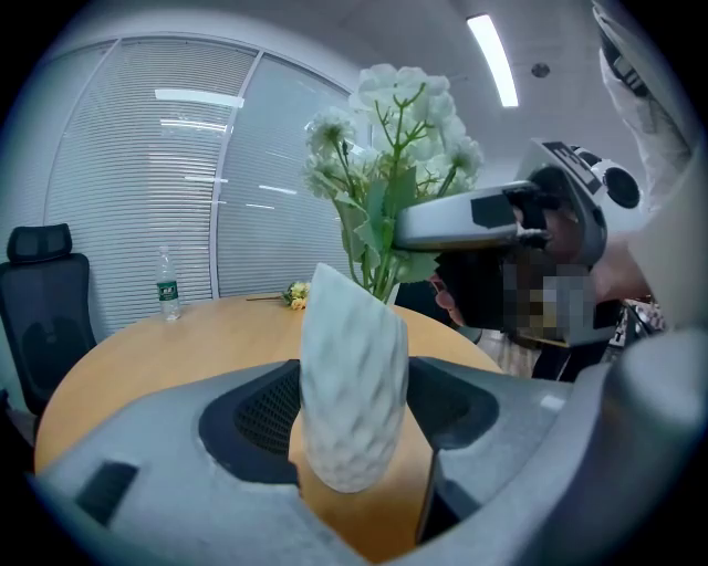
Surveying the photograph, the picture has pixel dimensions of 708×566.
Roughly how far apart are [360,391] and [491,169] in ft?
11.22

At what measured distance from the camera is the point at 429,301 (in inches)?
34.61

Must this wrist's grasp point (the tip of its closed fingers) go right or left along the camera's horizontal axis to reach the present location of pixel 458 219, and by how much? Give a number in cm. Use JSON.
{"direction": "right", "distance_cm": 4.7}

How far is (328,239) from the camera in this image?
1131 mm

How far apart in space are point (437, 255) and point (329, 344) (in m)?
0.09

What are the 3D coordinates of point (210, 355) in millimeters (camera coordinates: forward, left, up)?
(259, 294, -152)

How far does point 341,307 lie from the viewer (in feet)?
0.23

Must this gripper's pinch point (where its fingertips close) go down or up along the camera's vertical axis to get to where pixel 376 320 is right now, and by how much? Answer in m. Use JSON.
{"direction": "up", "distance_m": 0.036}

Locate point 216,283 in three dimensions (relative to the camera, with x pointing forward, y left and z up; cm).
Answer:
(70.1, 70.4, -1.4)

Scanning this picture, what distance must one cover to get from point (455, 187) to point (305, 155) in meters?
1.16

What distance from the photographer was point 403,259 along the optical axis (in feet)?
0.35

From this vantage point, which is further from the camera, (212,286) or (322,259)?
(322,259)

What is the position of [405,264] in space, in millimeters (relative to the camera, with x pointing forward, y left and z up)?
(107, -33, 11)

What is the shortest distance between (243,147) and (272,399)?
3.739ft

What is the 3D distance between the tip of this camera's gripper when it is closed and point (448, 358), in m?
0.30

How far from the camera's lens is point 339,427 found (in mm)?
68

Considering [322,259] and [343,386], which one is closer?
[343,386]

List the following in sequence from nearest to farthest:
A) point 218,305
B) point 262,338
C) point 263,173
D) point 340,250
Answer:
point 262,338, point 218,305, point 263,173, point 340,250

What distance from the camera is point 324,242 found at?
1.12 metres

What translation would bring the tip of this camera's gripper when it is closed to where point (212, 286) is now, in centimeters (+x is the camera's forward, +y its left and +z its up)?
(58.2, 72.6, 2.3)

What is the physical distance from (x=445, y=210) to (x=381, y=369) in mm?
89

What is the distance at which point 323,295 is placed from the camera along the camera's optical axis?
7.1 centimetres

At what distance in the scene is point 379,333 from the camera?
71mm

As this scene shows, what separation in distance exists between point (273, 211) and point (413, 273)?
0.98 meters

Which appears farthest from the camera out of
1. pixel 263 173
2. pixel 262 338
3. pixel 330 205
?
pixel 330 205

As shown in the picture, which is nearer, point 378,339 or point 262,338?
point 378,339

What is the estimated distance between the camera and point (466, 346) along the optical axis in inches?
14.10
